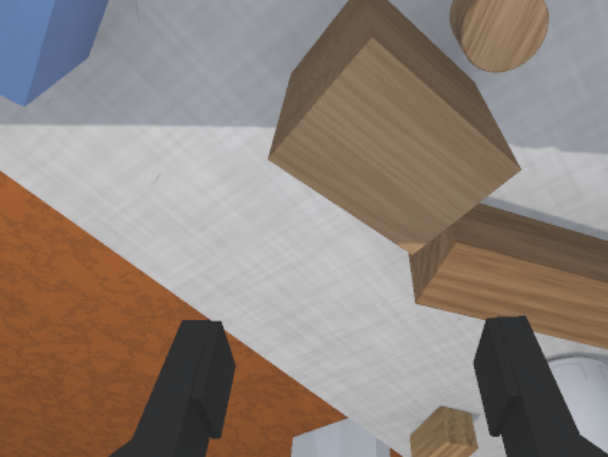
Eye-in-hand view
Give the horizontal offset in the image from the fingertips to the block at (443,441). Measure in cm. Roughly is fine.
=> 7 cm right
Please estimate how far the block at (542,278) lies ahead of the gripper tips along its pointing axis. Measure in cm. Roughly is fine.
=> 7 cm
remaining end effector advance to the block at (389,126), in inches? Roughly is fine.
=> 2 in
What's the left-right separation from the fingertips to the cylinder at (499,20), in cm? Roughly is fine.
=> 5 cm right
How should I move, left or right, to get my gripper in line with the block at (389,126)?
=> right
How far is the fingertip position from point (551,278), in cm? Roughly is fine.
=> 13 cm
